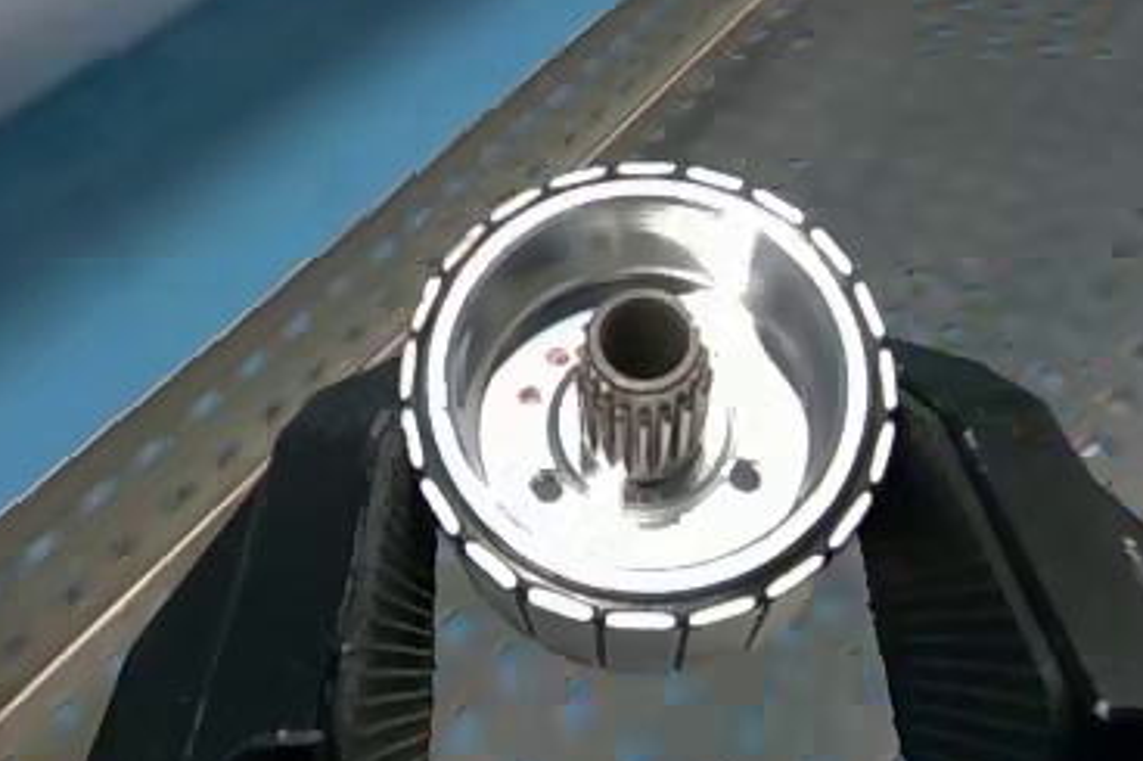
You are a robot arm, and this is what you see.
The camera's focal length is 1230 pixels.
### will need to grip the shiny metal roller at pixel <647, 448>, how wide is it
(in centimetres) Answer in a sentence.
The width of the shiny metal roller at pixel <647, 448> is 3.4 cm.

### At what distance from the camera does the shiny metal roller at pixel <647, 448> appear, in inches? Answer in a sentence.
The depth of the shiny metal roller at pixel <647, 448> is 3.3 in.

